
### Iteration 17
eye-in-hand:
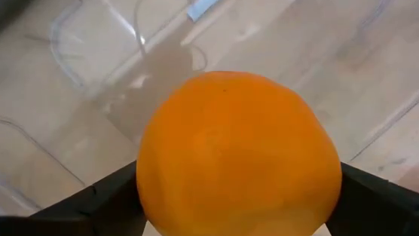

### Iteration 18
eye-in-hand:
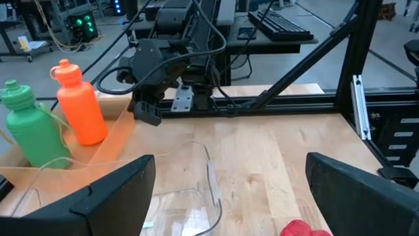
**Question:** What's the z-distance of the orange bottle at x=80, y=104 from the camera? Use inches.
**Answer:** 20.1 inches

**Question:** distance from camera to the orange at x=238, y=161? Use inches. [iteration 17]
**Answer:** 2.6 inches

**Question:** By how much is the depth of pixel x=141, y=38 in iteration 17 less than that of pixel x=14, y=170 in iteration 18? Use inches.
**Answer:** 10.5 inches

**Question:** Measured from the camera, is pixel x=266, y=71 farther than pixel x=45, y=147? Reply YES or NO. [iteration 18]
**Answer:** YES

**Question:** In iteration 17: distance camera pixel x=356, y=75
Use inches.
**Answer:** 7.6 inches

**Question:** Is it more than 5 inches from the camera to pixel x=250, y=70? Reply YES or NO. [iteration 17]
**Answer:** YES

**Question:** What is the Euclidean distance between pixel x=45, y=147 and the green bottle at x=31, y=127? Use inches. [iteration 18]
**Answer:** 1.9 inches

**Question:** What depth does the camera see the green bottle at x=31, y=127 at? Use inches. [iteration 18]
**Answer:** 16.7 inches

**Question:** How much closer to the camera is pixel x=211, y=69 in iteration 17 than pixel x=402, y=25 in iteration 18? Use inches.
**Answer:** 148.3 inches

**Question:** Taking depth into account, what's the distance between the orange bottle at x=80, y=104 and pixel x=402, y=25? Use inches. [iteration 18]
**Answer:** 198.7 inches

